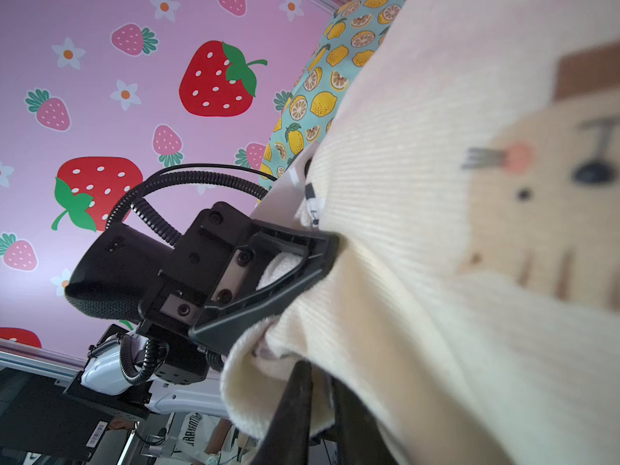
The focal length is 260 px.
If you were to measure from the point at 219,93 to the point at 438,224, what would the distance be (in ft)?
2.395

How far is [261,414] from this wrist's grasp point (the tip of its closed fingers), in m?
0.024

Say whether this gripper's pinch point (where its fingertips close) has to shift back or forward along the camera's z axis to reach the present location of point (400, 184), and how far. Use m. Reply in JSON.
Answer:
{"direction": "back", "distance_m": 0.029}

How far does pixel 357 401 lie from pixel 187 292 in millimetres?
116

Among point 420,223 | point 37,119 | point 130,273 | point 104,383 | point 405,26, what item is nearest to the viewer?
point 420,223

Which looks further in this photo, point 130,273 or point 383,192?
point 130,273

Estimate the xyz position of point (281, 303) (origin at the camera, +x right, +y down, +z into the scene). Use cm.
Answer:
(-1.1, 2.5, 10.1)

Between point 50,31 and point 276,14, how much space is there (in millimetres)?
508

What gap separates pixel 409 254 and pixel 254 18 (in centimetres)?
79.6

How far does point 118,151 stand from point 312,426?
0.752m

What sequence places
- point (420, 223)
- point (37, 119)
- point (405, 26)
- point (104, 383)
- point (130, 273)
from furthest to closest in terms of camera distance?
point (37, 119)
point (104, 383)
point (130, 273)
point (405, 26)
point (420, 223)

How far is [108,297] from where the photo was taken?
186 millimetres

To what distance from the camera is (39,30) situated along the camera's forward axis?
1.973ft

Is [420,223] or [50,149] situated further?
[50,149]

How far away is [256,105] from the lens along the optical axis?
67.2cm

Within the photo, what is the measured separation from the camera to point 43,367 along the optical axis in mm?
608

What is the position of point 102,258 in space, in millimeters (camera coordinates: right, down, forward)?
(-142, 17, 187)

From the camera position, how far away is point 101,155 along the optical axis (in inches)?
24.91

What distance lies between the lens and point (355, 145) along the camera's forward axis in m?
0.085

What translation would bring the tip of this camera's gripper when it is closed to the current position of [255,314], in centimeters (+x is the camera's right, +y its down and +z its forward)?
(-2.7, -1.9, 1.2)

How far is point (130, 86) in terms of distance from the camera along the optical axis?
2.082ft

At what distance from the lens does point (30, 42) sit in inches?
23.64

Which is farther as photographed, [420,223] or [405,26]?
[405,26]

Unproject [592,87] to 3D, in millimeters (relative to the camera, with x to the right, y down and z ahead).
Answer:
(48, -23, 42)

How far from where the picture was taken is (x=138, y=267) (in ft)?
0.628

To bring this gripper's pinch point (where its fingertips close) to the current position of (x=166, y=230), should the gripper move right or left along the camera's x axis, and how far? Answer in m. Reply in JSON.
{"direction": "left", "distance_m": 0.101}

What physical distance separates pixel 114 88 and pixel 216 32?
0.888 ft
